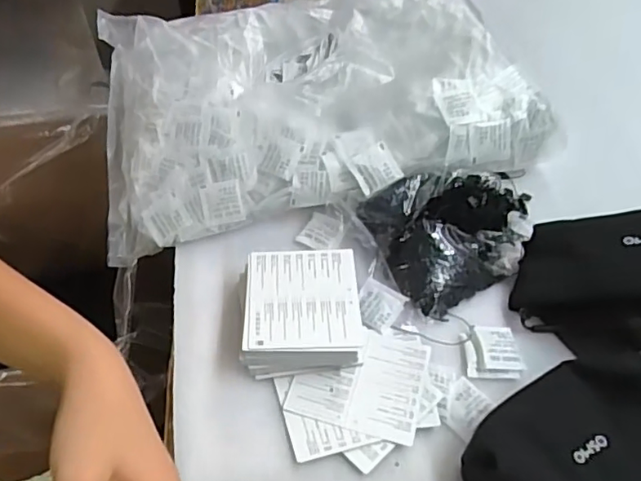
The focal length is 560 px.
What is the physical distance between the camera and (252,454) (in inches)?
16.68

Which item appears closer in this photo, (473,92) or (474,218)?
(474,218)

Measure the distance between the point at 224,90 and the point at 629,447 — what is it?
46.3 cm

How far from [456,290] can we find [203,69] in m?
0.35

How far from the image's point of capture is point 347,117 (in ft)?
1.94

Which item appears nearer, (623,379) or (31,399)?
(623,379)

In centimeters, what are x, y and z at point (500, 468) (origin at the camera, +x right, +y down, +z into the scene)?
(11.3, 14.6, 37.9)

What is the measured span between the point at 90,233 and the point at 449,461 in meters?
0.77

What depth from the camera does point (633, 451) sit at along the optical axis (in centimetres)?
40.8

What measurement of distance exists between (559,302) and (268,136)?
0.30 meters

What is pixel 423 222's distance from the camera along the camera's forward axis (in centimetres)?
51.9

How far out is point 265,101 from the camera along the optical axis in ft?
1.96

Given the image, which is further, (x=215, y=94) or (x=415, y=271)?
(x=215, y=94)

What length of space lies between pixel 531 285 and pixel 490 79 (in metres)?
0.23

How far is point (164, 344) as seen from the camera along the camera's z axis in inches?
27.31

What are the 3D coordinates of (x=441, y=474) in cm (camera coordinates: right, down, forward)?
(8.5, 16.9, 42.0)

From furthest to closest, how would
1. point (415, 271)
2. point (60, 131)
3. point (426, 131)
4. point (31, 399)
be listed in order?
point (60, 131), point (31, 399), point (426, 131), point (415, 271)

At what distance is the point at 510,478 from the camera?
377 mm

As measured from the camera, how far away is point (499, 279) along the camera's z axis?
0.53 meters

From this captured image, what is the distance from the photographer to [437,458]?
427 millimetres

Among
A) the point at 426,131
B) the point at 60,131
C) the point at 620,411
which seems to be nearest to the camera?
the point at 620,411

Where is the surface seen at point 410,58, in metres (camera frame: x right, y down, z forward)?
(0.098, -0.207, 0.663)

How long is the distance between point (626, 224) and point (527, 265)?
0.264ft
